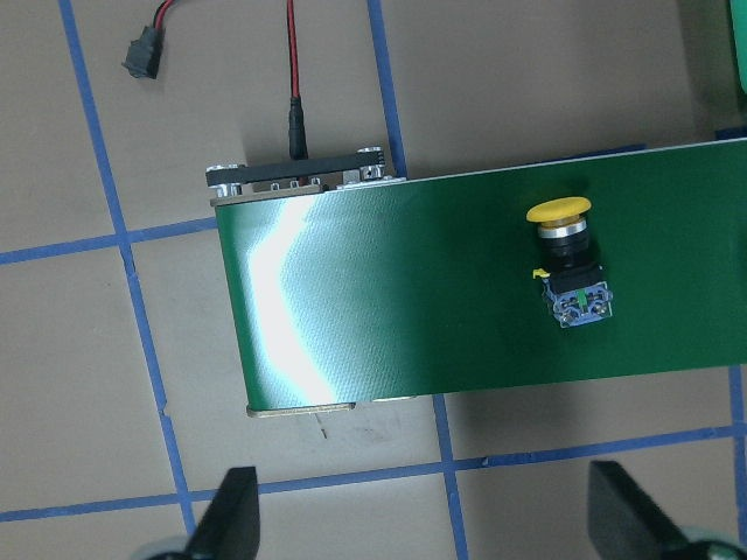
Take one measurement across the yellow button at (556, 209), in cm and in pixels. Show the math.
Physical size ≈ 4.0 cm
Opposite edges: (526, 217), (590, 201)
Apparent size = √((590 - 526)² + (217 - 201)²) = 66 px
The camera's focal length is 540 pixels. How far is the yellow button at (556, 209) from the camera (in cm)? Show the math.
Depth = focal length · physical size / apparent size = 540 · 4.0 / 66 = 32.7 cm
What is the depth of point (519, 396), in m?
0.454
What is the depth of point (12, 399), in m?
0.488
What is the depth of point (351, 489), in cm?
48.0
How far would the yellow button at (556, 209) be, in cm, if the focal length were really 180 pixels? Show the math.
Depth = focal length · physical size / apparent size = 180 · 4.0 / 66 = 10.9 cm
